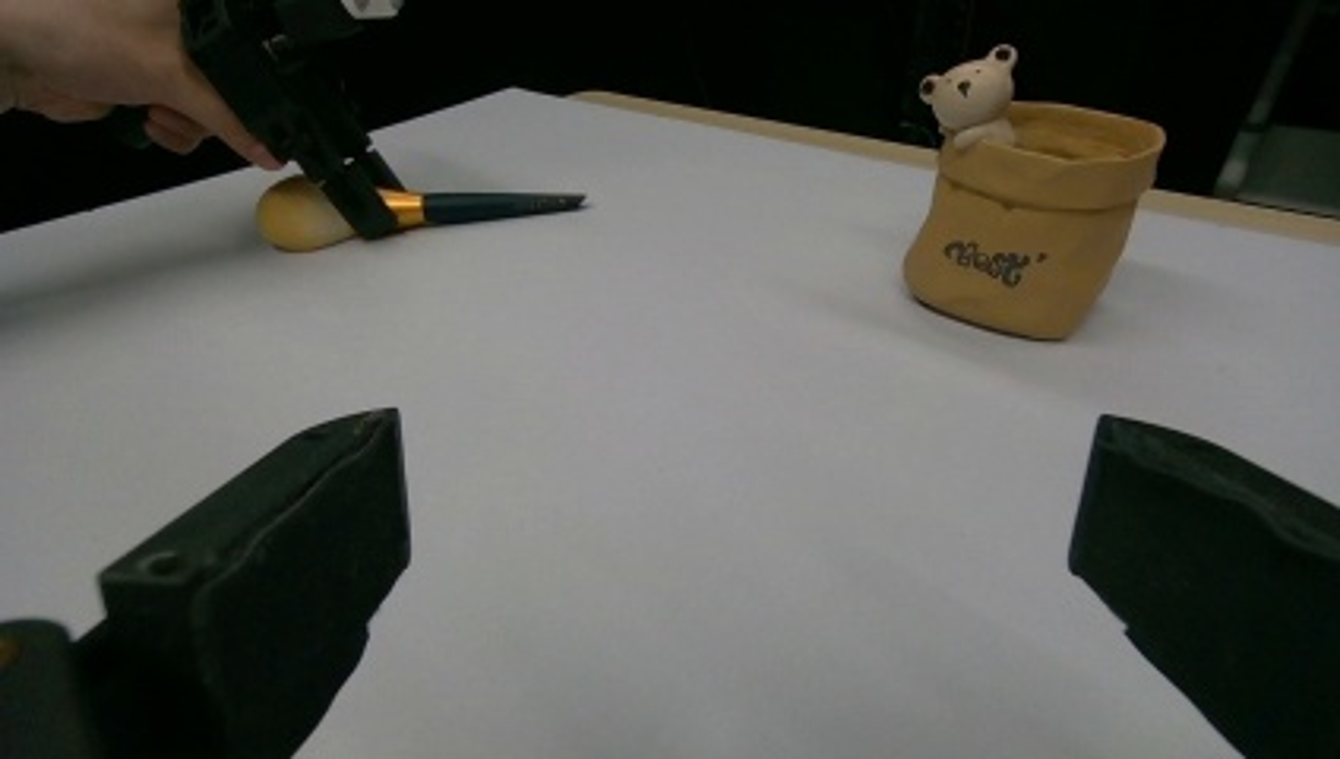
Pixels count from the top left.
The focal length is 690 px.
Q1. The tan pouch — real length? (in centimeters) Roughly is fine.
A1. 10

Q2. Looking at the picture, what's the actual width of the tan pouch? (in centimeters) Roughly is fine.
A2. 7

